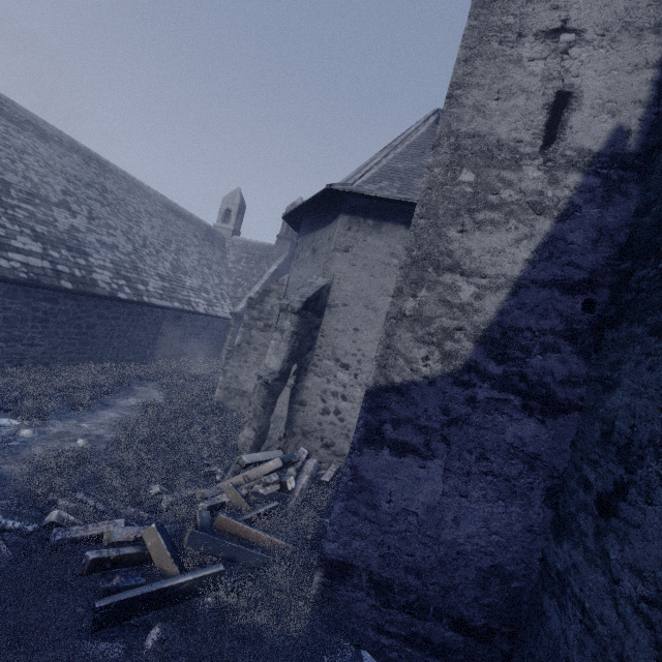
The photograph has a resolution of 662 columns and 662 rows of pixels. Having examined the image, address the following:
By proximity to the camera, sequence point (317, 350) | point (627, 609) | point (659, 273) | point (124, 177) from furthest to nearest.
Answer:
1. point (124, 177)
2. point (317, 350)
3. point (659, 273)
4. point (627, 609)

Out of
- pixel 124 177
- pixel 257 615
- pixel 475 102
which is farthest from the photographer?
pixel 124 177

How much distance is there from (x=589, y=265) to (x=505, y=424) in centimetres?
213

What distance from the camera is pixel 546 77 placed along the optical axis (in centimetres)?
417

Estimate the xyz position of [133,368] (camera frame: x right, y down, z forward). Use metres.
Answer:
(-7.73, 1.48, 12.98)

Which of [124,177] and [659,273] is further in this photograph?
[124,177]

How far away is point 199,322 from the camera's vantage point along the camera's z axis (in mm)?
17047

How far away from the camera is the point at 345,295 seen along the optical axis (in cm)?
880

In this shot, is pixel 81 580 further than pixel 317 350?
No

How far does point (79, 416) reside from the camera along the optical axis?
8242 mm

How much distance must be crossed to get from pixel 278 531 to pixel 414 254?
4838 mm

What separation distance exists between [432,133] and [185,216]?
17876 millimetres

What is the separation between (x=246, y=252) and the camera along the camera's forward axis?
25516 mm

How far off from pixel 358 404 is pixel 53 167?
49.1ft

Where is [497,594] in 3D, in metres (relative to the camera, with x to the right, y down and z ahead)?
(1.93, 3.06, 3.85)

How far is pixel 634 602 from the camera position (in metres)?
2.45

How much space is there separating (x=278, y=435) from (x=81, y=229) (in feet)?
35.4

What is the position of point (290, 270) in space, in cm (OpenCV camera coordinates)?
(-146, -216, 1179)

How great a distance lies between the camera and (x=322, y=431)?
874cm

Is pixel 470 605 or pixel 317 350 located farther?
pixel 317 350

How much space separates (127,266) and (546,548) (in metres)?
15.3

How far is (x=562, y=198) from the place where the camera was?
403cm

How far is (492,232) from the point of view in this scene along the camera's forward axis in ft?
13.7
